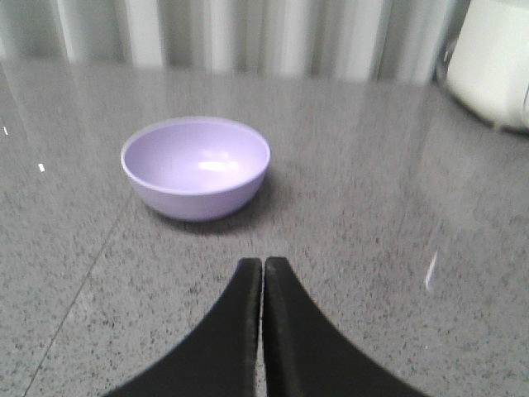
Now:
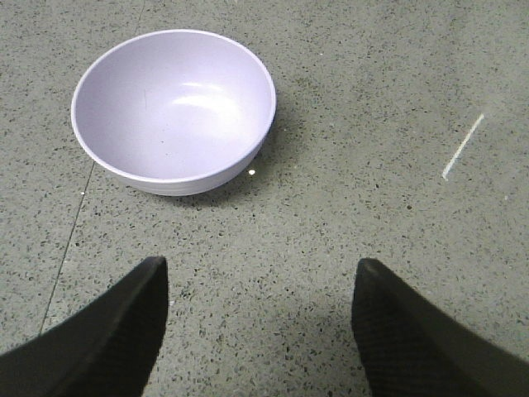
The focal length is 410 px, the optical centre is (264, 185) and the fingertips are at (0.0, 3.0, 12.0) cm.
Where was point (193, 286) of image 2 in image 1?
[199, 285]
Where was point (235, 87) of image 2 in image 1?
[240, 153]
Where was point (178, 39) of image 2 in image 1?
[201, 125]
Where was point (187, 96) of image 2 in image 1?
[203, 161]
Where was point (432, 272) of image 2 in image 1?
[399, 282]
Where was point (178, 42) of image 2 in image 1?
[201, 127]
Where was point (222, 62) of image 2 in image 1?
[232, 140]
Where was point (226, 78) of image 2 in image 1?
[234, 148]
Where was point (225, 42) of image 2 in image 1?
[235, 128]
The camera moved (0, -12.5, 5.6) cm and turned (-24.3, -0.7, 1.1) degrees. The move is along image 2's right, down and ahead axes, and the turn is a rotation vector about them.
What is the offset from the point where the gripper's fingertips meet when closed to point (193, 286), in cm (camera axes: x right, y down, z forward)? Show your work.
In image 1: (199, 285)
Lens distortion: small
Without the rotation = (199, 285) rotated by (24.3, 0.7, -1.1) degrees = (205, 109)
Parallax in y = 109 - 286 = -177 px
Pixels from centre = 109 - 185 = -76 px
Depth = (focal length * move down - pixels from centre * move ahead) / parallax = (410 * (-12.5) - (-76) * 5.6) / (-177) = (-5125 - (-425.6)) / (-177) = -4699.4 / (-177) = 26.6 cm
Right of the camera = (x - centre x) * depth / focal length = (193 - 264) * 26.6 / 410 = -4.6 cm
Down from the camera = (y - centre y) * depth / focal length = (286 - 185) * 26.6 / 410 = 6.6 cm
From the fingertips = (right, down, depth) - fingertips = (-4.6, 6.6, 26.6) - (0.0, 3.0, 12.0) = (-4.6, 3.6, 14.6) cm
Would the fingertips close on that exact spot? no
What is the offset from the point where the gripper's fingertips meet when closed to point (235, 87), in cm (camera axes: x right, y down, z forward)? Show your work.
In image 1: (240, 153)
Lens distortion: small
Without the rotation = (240, 153) rotated by (24.3, 0.7, -1.1) degrees = (240, -39)
Parallax in y = -39 - 87 = -126 px
Pixels from centre = -39 - 185 = -224 px
Depth = (focal length * move down - pixels from centre * move ahead) / parallax = (410 * (-12.5) - (-224) * 5.6) / (-126) = (-5125 - (-1254.4)) / (-126) = -3870.6 / (-126) = 30.7 cm
Right of the camera = (x - centre x) * depth / focal length = (235 - 264) * 30.7 / 410 = -2.2 cm
Down from the camera = (y - centre y) * depth / focal length = (87 - 185) * 30.7 / 410 = -7.3 cm
From the fingertips = (right, down, depth) - fingertips = (-2.2, -7.3, 30.7) - (0.0, 3.0, 12.0) = (-2.2, -10.3, 18.7) cm
Would the fingertips close on that exact spot? no
